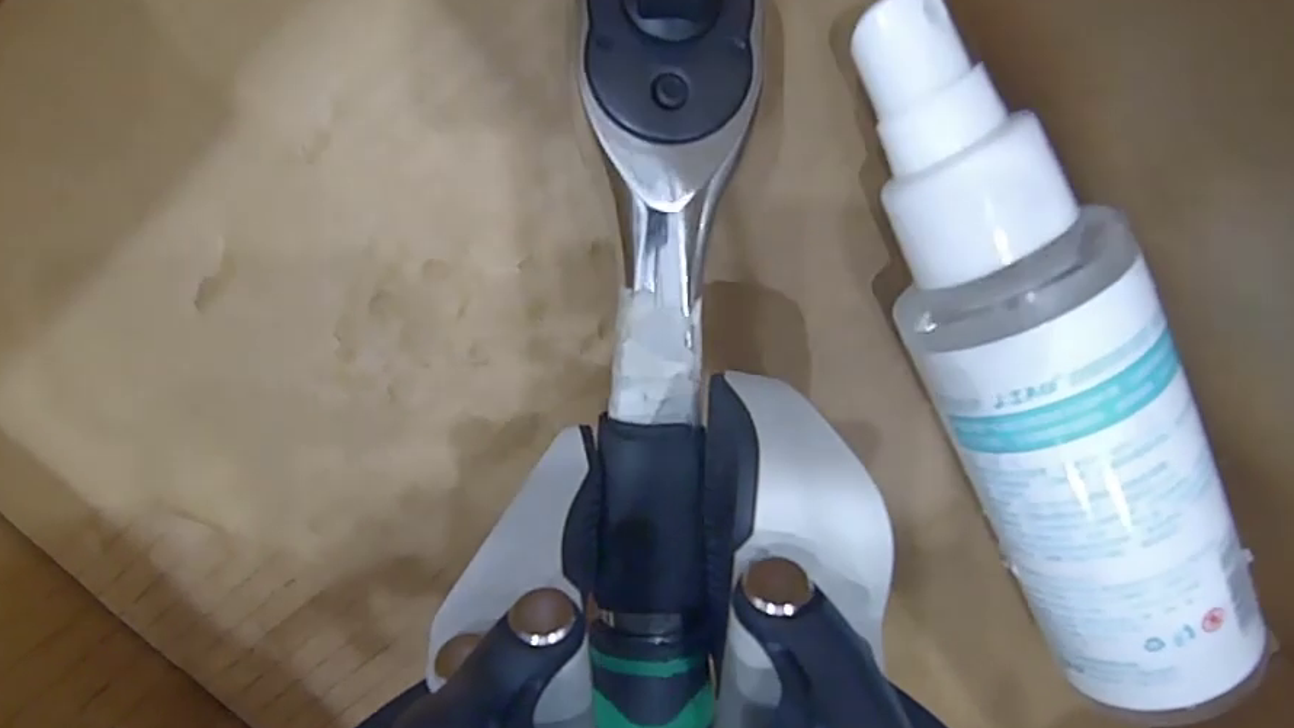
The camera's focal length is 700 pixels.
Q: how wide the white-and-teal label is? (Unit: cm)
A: 3.8
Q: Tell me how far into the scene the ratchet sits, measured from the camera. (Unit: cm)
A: 9.8
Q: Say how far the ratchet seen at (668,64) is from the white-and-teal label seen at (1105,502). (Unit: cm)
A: 9.7
